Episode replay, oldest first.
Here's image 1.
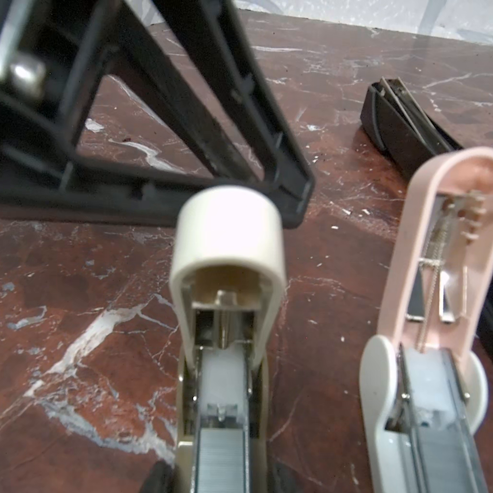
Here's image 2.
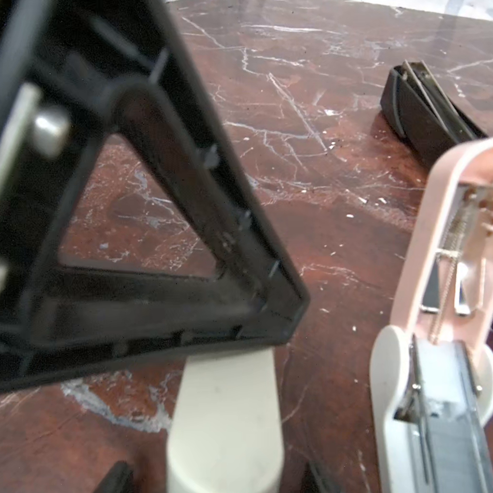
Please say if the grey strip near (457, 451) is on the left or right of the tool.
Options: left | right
right
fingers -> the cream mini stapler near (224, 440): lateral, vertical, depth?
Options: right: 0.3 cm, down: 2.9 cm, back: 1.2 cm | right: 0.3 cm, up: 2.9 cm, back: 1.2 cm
right: 0.3 cm, up: 2.9 cm, back: 1.2 cm
